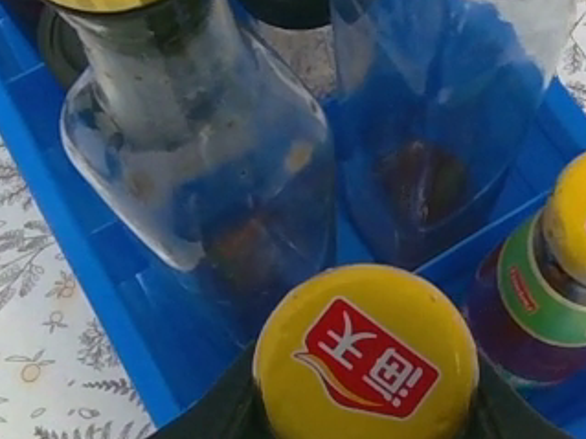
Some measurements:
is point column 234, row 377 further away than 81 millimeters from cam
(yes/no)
yes
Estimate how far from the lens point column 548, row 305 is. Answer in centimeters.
20.7 centimeters
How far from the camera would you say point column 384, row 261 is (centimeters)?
35.4 centimeters
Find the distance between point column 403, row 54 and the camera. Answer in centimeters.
20.1 centimeters
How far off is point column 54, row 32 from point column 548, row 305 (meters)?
0.202 meters
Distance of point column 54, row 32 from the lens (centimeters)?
30.1 centimeters
